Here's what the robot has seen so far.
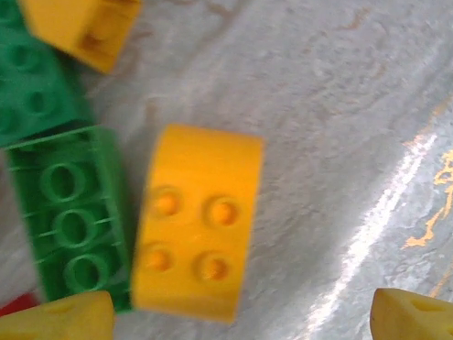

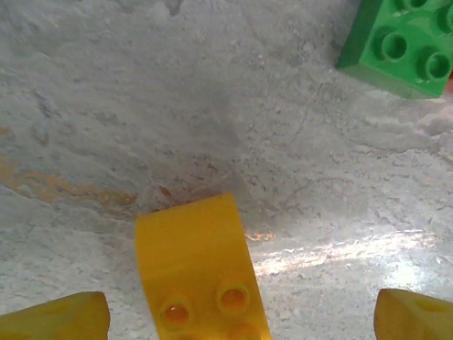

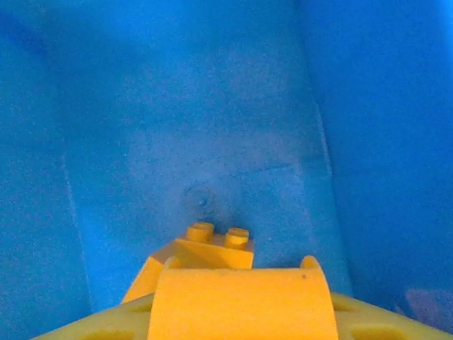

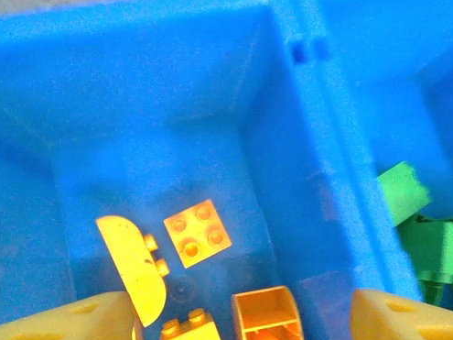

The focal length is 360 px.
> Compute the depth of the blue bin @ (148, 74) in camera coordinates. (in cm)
18.1
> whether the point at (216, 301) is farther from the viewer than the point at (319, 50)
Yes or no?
yes
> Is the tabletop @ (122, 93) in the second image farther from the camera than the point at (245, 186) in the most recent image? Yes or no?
no
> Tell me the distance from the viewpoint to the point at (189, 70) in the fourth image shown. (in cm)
18.6
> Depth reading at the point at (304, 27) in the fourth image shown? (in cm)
15.3
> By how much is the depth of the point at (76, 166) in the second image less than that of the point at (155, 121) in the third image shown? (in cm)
4.6
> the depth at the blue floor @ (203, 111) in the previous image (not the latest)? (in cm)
17.4
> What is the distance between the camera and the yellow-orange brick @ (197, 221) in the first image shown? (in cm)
10.3
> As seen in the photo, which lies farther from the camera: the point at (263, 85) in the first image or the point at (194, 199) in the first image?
point at (263, 85) in the first image
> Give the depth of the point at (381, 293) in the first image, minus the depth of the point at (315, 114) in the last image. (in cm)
-5.8
